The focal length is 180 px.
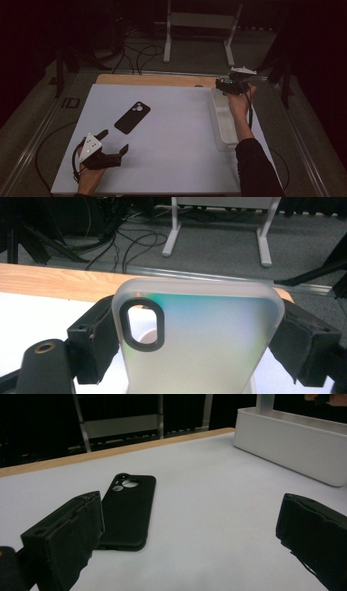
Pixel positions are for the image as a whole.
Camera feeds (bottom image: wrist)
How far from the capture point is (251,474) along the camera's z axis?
374 mm

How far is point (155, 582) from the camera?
18.1 centimetres

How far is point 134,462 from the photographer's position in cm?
40.2

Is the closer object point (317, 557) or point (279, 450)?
point (317, 557)

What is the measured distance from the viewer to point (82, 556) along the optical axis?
2.75 inches

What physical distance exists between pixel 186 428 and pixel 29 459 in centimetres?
192.9

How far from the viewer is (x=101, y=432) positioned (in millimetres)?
1630

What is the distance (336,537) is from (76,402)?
1723 mm

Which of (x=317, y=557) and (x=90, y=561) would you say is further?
(x=90, y=561)

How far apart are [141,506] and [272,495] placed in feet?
0.759

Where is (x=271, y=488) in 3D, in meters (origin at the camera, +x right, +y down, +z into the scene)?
(0.184, -0.007, 0.333)

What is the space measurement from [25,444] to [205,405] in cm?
218.2

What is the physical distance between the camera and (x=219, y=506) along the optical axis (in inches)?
11.24

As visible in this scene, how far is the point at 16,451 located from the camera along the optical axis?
62.38 inches

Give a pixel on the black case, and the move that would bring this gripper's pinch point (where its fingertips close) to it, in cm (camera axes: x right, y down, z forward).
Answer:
(129, 511), offset (-7.3, 2.0, 13.9)

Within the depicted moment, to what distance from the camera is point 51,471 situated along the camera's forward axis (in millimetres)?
356

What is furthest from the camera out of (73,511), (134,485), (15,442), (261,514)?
(15,442)

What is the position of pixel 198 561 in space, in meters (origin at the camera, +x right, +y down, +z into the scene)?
(0.028, 0.078, 0.203)
